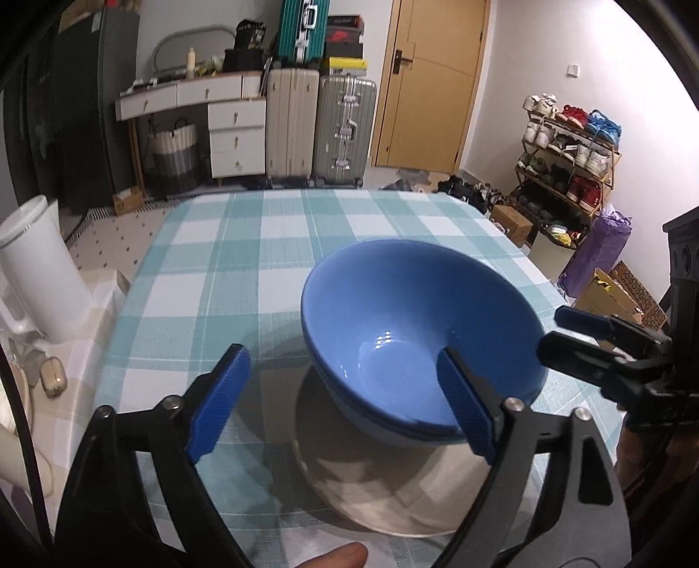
between the spot at pixel (546, 112) and the spot at pixel (313, 420) which is further from camera
Reply in plain English. -> The more distant is the spot at pixel (546, 112).
From where this photo was taken, how far away is the spot at pixel (183, 95) (mm)? Reply in plain English. -> That's 1037 mm.
The spot at pixel (313, 420) from the spot at pixel (202, 169), distance (mm)? Reply in plain English. -> Just about 1772 mm.
From the camera, how far is the spot at pixel (126, 242) (mm)? Reply in plain English. -> 1017 mm or so.
